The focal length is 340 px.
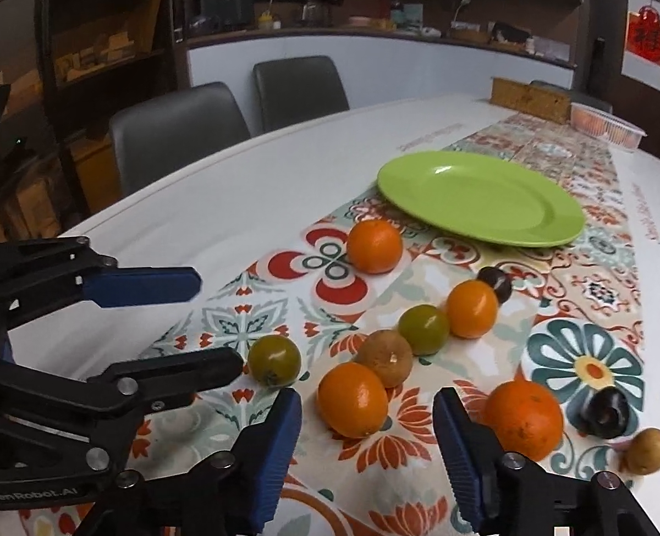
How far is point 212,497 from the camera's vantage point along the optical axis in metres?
0.06

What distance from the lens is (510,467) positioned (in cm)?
6.4

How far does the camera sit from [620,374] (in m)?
0.14

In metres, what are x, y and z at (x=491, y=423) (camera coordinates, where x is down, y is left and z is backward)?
(0.063, -0.066, -0.117)

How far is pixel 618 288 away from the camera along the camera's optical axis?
0.21 meters

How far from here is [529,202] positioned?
1.026 feet

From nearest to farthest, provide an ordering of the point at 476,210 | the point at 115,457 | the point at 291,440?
the point at 115,457
the point at 291,440
the point at 476,210

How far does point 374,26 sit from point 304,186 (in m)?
1.88

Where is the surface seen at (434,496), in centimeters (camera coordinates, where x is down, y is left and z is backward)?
(9.5, -4.2, -11.4)

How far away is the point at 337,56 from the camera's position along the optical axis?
1.22 metres

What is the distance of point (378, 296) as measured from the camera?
0.22 m

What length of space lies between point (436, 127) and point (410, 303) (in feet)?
1.62

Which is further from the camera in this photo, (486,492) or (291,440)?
(291,440)

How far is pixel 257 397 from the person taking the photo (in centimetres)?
16.2

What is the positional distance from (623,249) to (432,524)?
1.067ft

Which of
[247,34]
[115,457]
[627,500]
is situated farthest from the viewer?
[247,34]

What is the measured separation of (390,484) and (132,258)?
0.29 meters

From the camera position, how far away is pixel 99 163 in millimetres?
808

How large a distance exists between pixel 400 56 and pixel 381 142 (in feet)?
4.64

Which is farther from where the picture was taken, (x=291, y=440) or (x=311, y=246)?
(x=311, y=246)

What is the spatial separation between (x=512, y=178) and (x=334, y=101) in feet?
3.19

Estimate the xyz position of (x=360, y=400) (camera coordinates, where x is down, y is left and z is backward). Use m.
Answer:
(0.055, -0.012, -0.133)

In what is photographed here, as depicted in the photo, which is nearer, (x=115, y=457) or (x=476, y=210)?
(x=115, y=457)
